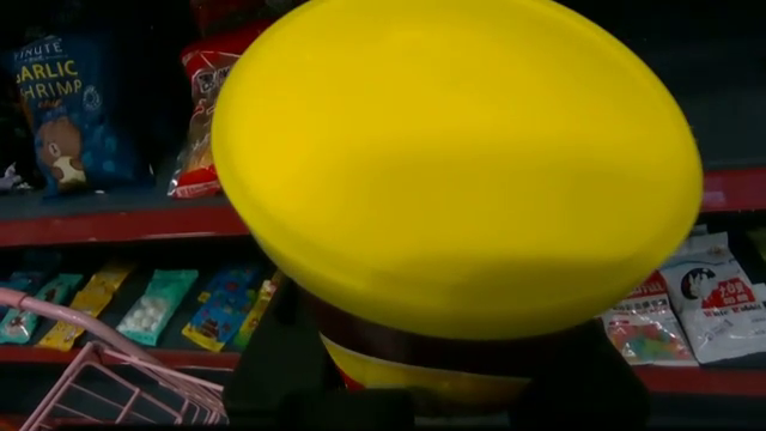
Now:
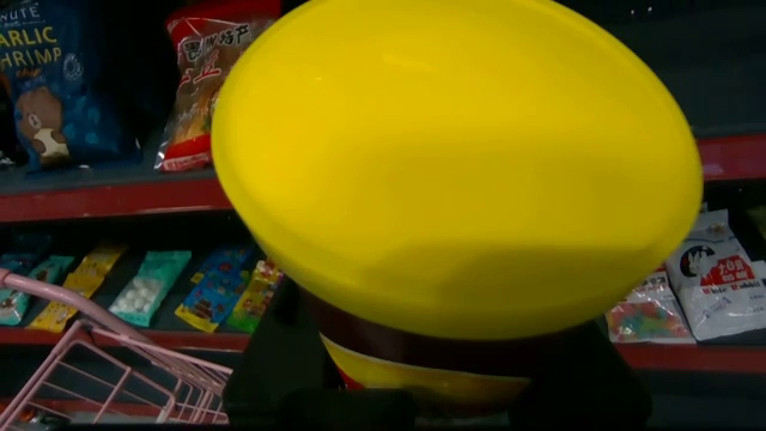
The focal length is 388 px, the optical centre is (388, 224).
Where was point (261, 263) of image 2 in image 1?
[267, 283]
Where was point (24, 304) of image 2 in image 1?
[33, 323]
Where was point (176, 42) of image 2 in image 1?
[190, 74]
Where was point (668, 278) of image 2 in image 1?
[669, 300]
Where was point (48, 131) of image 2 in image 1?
[67, 158]
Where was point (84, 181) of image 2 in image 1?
[99, 206]
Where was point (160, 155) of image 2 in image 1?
[174, 182]
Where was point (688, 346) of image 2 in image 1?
[691, 369]
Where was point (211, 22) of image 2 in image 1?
[224, 55]
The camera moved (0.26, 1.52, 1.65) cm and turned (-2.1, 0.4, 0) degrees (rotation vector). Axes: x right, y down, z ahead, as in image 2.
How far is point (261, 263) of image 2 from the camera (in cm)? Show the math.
Same point in image 1: (267, 283)
Lens distortion: small
Corrected for the turn = (267, 283) rotated by (2.1, -0.4, 0) degrees = (265, 269)
Shift in y = 269 − 263 = 6 px, too small to triangulate
Depth by eye ≈ 87.8 cm
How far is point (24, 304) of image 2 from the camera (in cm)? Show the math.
Same point in image 1: (33, 323)
Lens distortion: too large to triangulate
Depth by eye ≈ 97.0 cm
